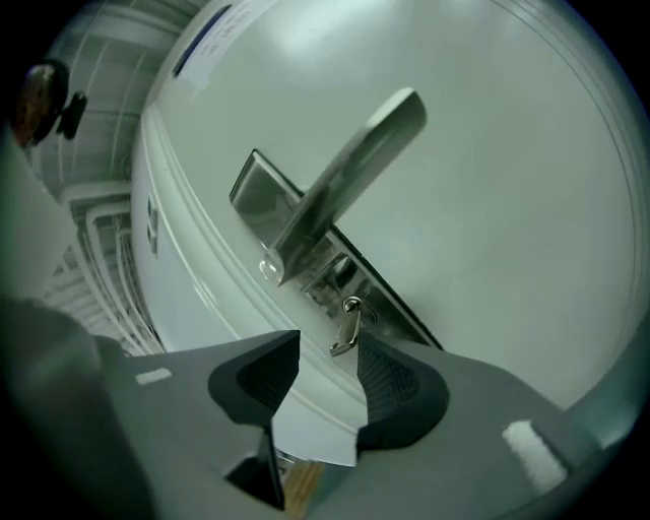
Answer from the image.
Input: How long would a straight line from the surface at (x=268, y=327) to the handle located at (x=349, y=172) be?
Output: About 205 mm.
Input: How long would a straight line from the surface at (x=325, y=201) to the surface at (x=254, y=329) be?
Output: About 210 mm.
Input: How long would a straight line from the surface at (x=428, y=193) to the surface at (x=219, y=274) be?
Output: About 265 mm.
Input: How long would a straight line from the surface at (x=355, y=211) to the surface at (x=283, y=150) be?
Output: About 90 mm.
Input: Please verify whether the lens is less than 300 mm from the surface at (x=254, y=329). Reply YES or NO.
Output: YES.
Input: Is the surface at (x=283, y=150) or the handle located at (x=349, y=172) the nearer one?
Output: The handle located at (x=349, y=172).
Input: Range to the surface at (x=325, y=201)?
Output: About 66 mm.
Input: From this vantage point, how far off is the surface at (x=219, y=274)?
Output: About 200 mm.
